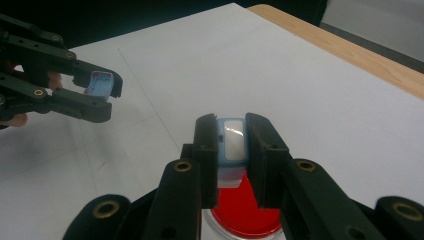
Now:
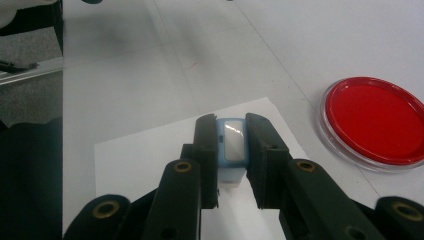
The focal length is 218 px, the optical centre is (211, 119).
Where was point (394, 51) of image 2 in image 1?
[274, 119]
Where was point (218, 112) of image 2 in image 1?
hidden
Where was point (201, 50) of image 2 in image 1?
[111, 148]
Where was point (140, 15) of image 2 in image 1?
[59, 121]
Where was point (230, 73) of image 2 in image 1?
[134, 168]
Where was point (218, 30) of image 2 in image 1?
[128, 125]
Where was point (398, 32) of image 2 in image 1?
[278, 101]
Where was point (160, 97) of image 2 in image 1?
[67, 205]
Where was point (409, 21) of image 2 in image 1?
[286, 90]
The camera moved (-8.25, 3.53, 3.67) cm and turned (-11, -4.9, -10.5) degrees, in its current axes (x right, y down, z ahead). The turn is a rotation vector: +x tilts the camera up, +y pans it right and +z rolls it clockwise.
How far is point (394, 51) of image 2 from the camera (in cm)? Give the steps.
Match in image 1: (274, 119)
Lens distortion: small
With the camera's turn undone = (274, 119) rotated by (11, 4.9, 10.5) degrees = (299, 90)
Shift in x = 299 - 394 = -95 px
Pixels from centre = 299 - 211 = 88 px
Depth = (focal length × move right - pixels from centre × move ahead) / shift = (218 × (-8.25) - 88 × 3.67) / (-95) = (-1798.5 - 322.96) / (-95) = -2121.46 / (-95) = 22.3 cm
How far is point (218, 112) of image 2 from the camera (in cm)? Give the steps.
Match in image 1: hidden, so can't triangulate
Estimated depth ≈ 17.9 cm
